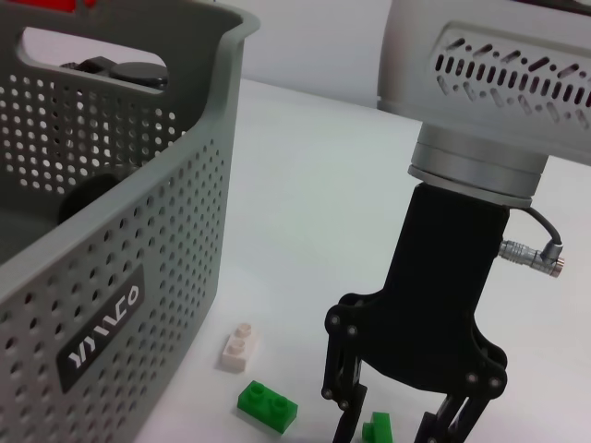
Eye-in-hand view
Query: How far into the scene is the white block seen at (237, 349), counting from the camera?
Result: 13.6 in
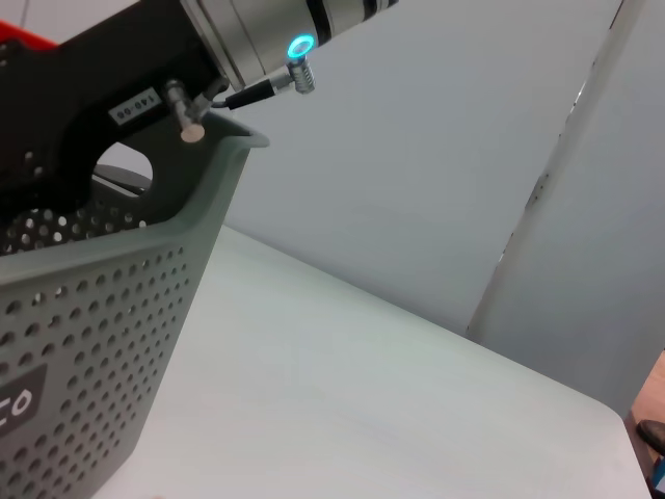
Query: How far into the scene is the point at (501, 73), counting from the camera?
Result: 29.5 in
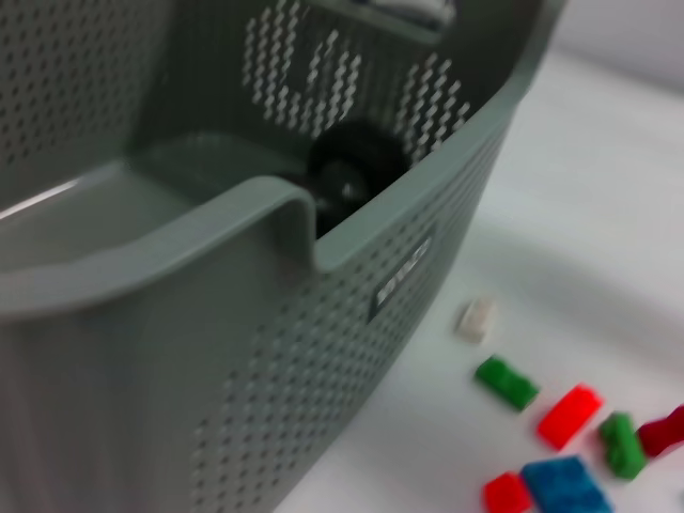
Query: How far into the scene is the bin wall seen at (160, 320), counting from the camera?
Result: 5.3 in
